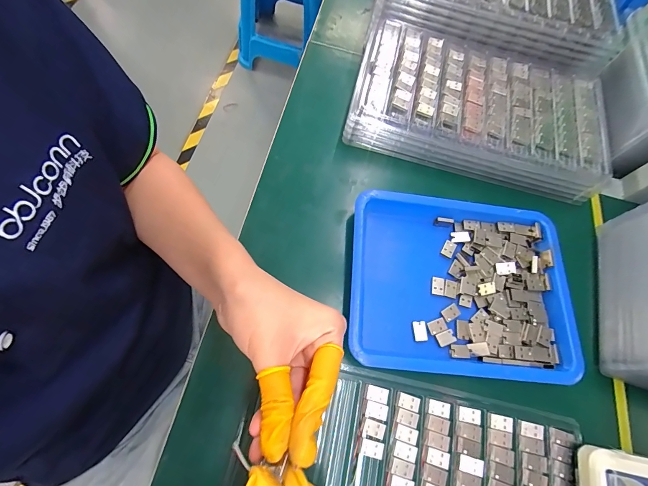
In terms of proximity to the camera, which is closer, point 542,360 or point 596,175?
point 542,360

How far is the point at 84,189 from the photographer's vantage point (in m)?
0.237

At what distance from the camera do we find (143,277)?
12.72 inches

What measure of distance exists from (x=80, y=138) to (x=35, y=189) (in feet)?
0.152

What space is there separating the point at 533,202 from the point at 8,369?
19.93 inches

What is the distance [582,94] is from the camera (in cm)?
40.8

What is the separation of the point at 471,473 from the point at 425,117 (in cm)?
34.4

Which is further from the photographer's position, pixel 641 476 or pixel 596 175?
pixel 596 175

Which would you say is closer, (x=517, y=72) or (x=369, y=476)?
(x=369, y=476)

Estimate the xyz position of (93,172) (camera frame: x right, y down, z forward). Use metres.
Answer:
(-0.167, -0.051, 0.244)

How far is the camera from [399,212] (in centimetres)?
35.2

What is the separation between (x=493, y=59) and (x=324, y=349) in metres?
0.419

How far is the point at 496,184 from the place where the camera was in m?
0.399

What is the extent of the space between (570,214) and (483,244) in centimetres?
14.7

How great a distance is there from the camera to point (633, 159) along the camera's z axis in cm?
39.9

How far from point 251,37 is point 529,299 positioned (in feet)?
4.781

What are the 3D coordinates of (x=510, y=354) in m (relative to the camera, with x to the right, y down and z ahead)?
(0.173, 0.104, 0.309)

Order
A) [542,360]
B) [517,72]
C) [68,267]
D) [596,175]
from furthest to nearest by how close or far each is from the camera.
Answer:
1. [517,72]
2. [596,175]
3. [542,360]
4. [68,267]

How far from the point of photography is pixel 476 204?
354 millimetres

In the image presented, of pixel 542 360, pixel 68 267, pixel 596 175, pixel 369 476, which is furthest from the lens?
pixel 596 175

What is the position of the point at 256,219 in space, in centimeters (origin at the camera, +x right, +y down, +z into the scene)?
(-7.1, -2.5, 35.1)

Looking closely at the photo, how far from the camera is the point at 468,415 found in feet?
0.953

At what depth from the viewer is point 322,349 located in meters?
0.209
